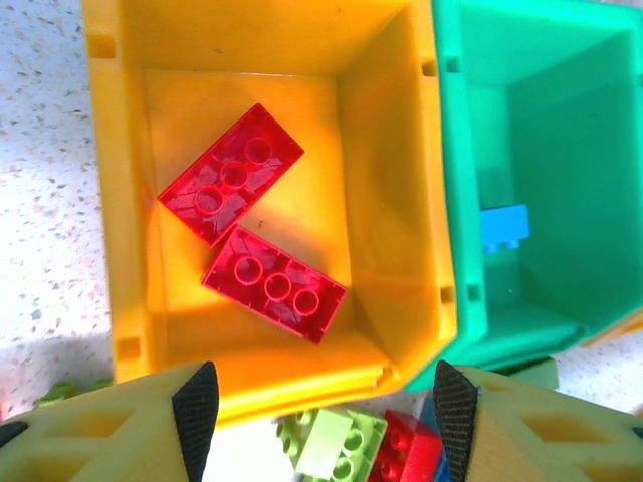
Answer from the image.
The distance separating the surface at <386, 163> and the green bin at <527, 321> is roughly 131mm.
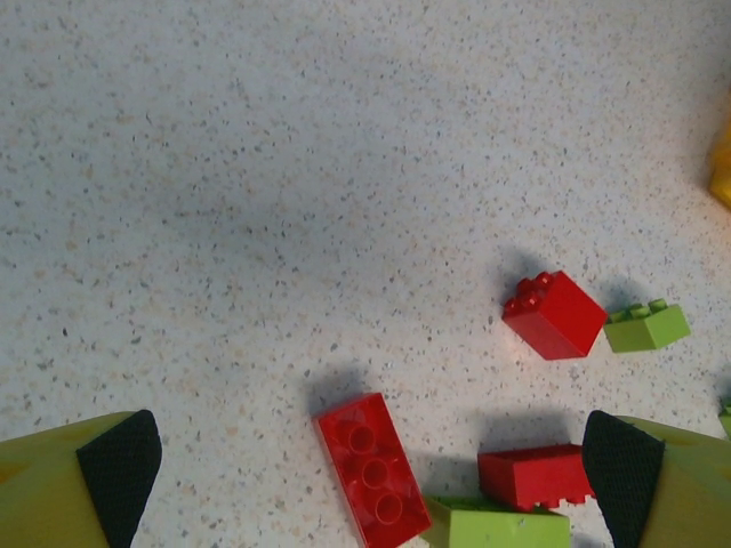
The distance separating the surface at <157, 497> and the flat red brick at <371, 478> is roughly 92mm.
